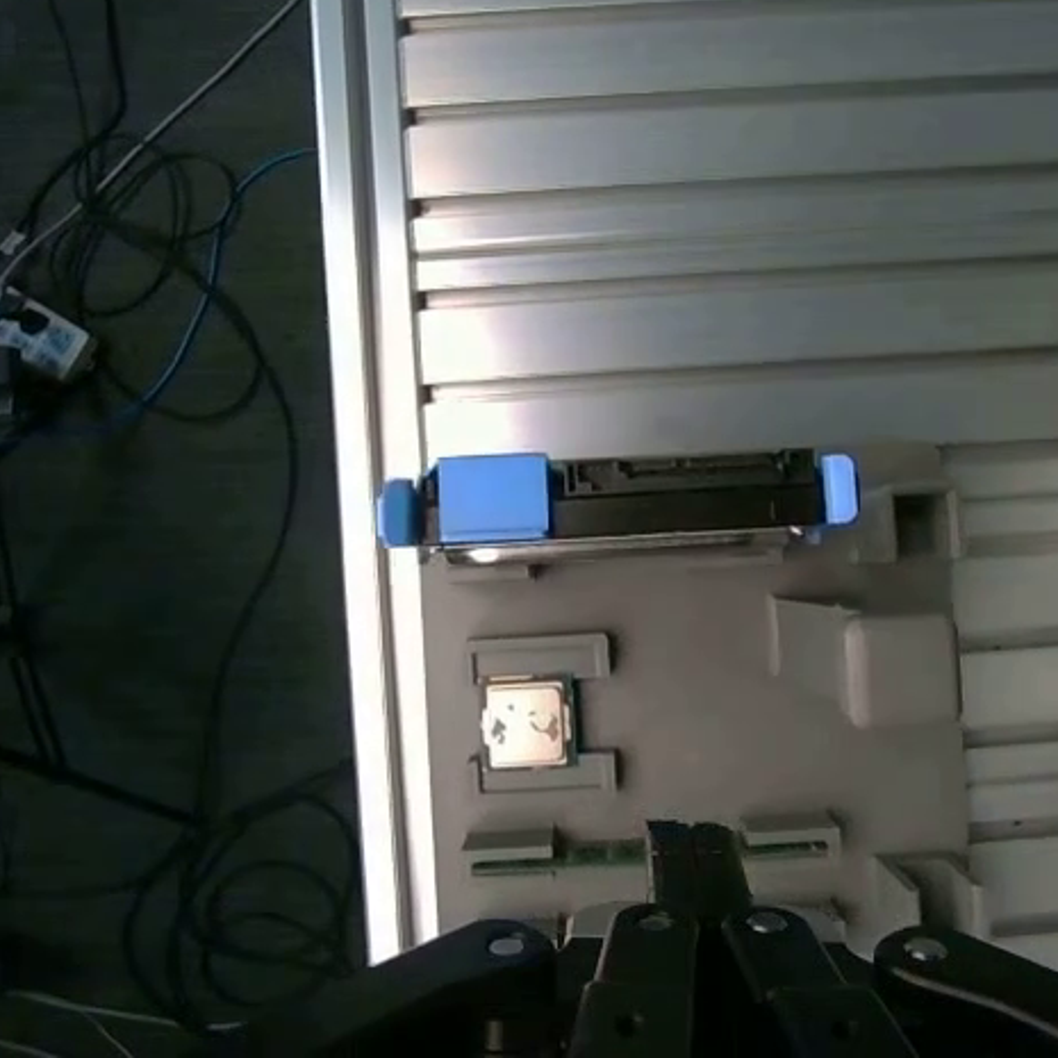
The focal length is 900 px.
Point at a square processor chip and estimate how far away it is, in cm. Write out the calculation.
Position in the image: (529, 724)
Opposite edges: (481, 722), (576, 722)
Span in pixels = 576 - 481 = 95 px
True span ≈ 3.7 cm
Distance from the camera = focal length · true span / span in pixels = 900 · 3.7 / 95 = 35.1 cm
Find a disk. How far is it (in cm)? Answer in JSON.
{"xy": [635, 501], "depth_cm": 22.1}
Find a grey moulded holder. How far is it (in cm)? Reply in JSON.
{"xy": [681, 674], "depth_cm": 36.7}
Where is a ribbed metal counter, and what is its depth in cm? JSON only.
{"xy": [792, 219], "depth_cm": 38.2}
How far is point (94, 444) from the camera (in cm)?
119.6
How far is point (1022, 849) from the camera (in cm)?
37.4
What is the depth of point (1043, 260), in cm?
38.4
